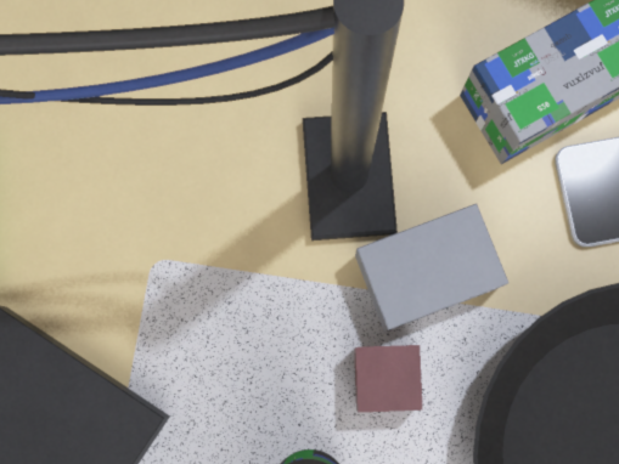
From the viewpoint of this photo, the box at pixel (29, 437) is 26.6 inches away.
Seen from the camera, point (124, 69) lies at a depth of 29.1 inches.
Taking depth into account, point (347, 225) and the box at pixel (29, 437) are 10.2 inches apart.
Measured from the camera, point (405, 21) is 29.1 inches away.
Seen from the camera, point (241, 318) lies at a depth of 28.0 inches.
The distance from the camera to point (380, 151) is 28.0 inches.
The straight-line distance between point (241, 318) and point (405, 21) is 10.0 inches.
